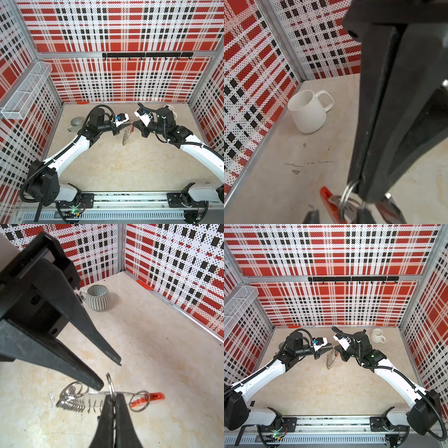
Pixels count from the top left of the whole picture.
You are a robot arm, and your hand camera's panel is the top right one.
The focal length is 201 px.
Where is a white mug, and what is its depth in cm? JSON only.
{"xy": [310, 112], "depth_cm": 54.1}
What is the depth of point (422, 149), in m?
0.110
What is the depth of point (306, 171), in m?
0.489
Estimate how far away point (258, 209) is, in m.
0.460
